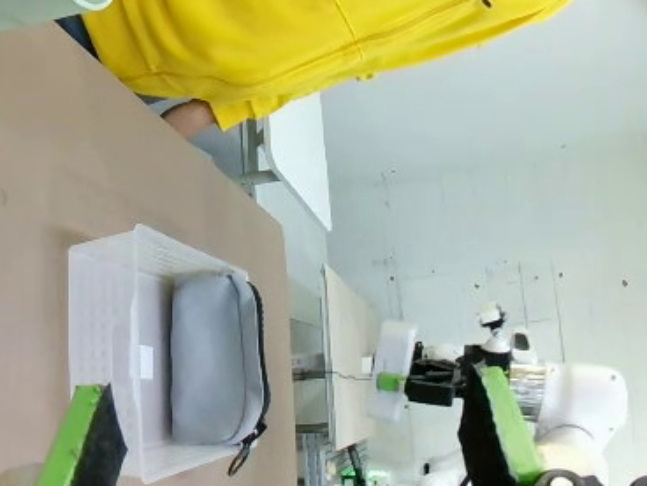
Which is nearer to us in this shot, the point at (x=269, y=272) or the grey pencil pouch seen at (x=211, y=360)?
the grey pencil pouch seen at (x=211, y=360)
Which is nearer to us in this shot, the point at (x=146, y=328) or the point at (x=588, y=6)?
the point at (x=146, y=328)
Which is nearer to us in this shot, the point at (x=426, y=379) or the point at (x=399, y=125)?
the point at (x=426, y=379)
